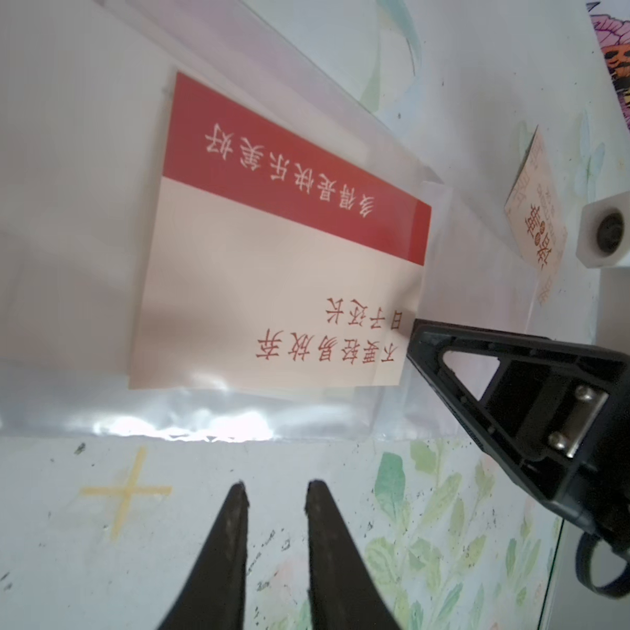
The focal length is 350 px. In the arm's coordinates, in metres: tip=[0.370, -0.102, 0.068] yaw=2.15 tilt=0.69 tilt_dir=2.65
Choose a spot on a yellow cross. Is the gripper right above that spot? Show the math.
Yellow cross: pixel (126, 491)
Spot straight below the gripper: (202, 424)
Offset right in the picture ≈ -0.027 m
Offset up in the picture ≈ -0.018 m
Picture right, in the arm's axes = (cos(yaw), sin(yaw)) = (cos(2.15), sin(2.15)) = (-0.547, 0.837)
Picture up, in the arm's axes = (-sin(yaw), cos(yaw)) = (-0.837, -0.547)
Move = offset right × picture right + offset up × picture up = -0.027 × (-0.547, 0.837) + (-0.018) × (-0.837, -0.547) = (0.030, -0.013) m
Goal = tip + move = (0.370, -0.102) + (0.030, -0.013) = (0.400, -0.115) m
Distance to move = √(0.030² + (-0.013)²) = 0.033 m
Lined up (within 0.02 m)? 0.033 ≥ 0.02, so no
